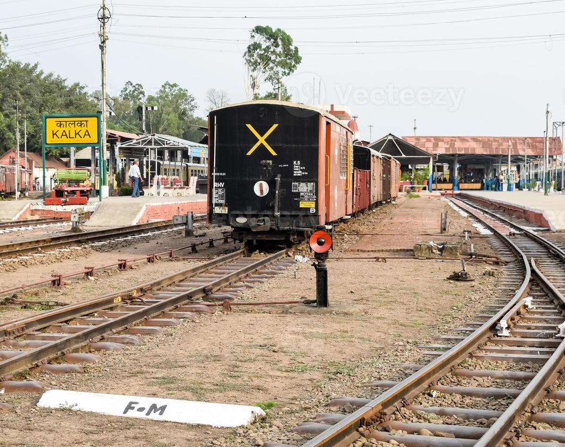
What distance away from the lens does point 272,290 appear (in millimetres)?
12243

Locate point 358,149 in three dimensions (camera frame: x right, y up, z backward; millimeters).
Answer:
(2704, 2647, -27163)

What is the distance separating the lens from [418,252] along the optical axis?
1732cm

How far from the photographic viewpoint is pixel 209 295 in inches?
445

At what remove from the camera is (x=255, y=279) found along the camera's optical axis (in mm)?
13142

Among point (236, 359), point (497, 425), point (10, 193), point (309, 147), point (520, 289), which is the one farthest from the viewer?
point (10, 193)

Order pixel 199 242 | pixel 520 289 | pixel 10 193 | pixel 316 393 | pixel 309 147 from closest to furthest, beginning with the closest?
pixel 316 393 < pixel 520 289 < pixel 309 147 < pixel 199 242 < pixel 10 193

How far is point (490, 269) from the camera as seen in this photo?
14706mm

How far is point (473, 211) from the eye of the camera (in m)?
40.3

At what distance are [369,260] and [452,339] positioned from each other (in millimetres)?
8265

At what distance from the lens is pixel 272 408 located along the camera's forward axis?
19.6ft

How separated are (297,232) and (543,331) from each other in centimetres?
936

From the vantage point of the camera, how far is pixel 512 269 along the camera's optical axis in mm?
15256

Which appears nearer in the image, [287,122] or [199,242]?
[287,122]

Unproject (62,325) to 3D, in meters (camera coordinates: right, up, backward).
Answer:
(-2.60, -1.20, -8.89)

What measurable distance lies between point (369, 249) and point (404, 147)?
4934cm

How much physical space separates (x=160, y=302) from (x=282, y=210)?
6.64 metres

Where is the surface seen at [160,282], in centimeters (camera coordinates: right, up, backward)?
(-193, -93, -1191)

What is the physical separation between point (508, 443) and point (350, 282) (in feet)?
27.5

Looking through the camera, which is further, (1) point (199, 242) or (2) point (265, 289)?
(1) point (199, 242)

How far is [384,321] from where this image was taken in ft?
32.4

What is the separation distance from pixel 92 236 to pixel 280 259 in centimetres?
673

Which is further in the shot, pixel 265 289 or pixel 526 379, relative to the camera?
pixel 265 289
